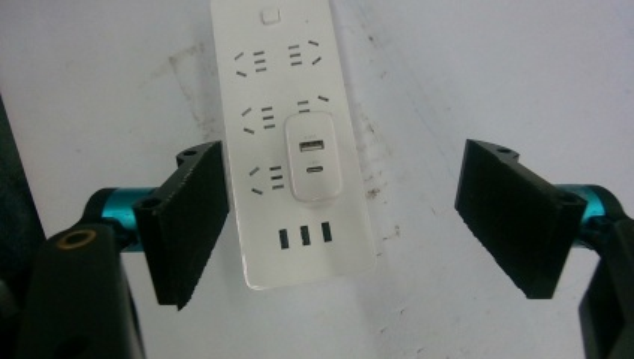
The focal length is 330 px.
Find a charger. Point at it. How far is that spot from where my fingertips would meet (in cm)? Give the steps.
Where the fingertips would meet: at (342, 198), depth ≈ 11.2 cm
Charger: at (314, 157), depth ≈ 21.8 cm
Ahead = object depth − fingertip depth = 21.8 − 11.2 = 10.6 cm
Right of the fingertips ≈ -1.0 cm
Down from the fingertips ≈ -2.1 cm
Total distance = √(ahead² + right² + down²) = √(10.6² + (-1.0)² + (-2.1)²) = 10.9 cm
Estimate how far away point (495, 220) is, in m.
0.092
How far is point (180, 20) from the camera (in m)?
0.270
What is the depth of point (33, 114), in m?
0.263
